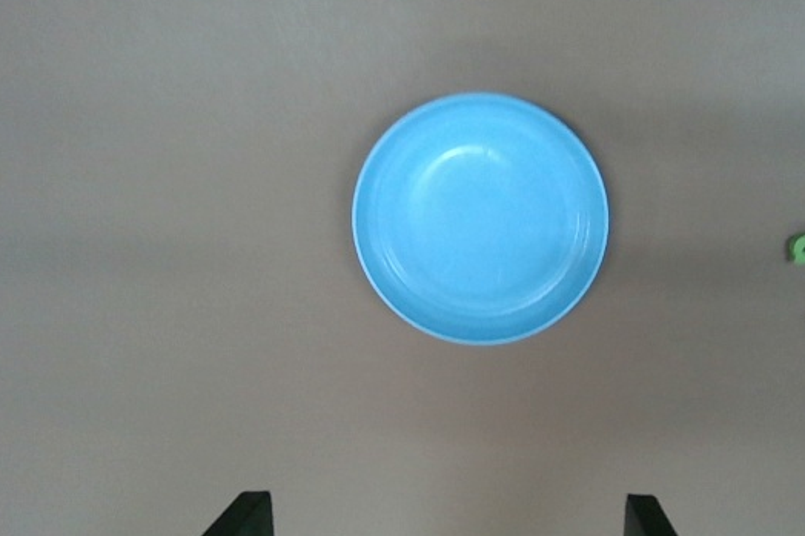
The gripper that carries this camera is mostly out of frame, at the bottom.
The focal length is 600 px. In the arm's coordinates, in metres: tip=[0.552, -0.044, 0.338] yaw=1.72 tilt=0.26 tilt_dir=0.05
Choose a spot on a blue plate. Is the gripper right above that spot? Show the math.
Blue plate: pixel (481, 221)
Where the gripper would land: (483, 236)
Gap right in the image ≈ -0.001 m
Gap up in the image ≈ 0.012 m
Image right, in the arm's axes = (cos(yaw), sin(yaw)) = (cos(1.72), sin(1.72)) = (-0.149, 0.989)
Image up, in the arm's axes = (-sin(yaw), cos(yaw)) = (-0.989, -0.149)
Move = gap right × image right + gap up × image up = -0.001 × (-0.149, 0.989) + 0.012 × (-0.989, -0.149) = (-0.012, -0.003) m
Target = tip + move = (0.552, -0.044) + (-0.012, -0.003) = (0.540, -0.047) m
Distance to move = √((-0.012)² + (-0.003)²) = 0.012 m
Lined up (within 0.02 m)? 0.012 < 0.02, so yes
